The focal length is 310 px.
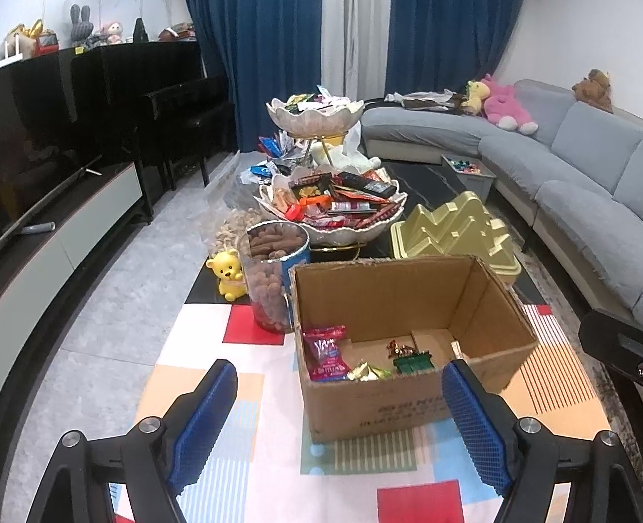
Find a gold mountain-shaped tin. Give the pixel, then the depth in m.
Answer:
[453, 237], 0.406 m

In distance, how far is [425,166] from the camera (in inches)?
40.88

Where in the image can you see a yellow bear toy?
[230, 274]

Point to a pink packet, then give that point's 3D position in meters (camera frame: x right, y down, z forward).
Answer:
(324, 353), at (0.003, 0.113, 0.367)

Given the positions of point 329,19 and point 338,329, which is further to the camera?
point 329,19

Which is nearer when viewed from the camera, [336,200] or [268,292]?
[268,292]

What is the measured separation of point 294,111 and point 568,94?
2.233m

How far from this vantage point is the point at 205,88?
1854 mm

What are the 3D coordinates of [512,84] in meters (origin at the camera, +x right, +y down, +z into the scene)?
(1.741, -1.702, 2.106)

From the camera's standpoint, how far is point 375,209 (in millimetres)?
519

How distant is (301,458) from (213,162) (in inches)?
96.72

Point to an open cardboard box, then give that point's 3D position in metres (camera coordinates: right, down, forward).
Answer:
[408, 392], at (0.076, 0.114, 0.244)

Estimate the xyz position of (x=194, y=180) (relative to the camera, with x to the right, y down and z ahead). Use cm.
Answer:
(-94.3, -60.5, 209.0)

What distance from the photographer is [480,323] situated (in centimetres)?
35.1

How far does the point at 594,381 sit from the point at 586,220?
577 mm

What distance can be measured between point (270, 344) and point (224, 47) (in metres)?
2.606

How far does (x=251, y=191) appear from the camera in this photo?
0.615m

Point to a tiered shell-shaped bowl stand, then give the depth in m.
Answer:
[331,222], 0.525 m

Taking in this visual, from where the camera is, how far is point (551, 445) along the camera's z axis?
0.184ft

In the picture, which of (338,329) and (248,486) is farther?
(338,329)

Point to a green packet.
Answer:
(411,362)

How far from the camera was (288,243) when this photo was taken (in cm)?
44.8

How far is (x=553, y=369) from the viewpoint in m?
0.362
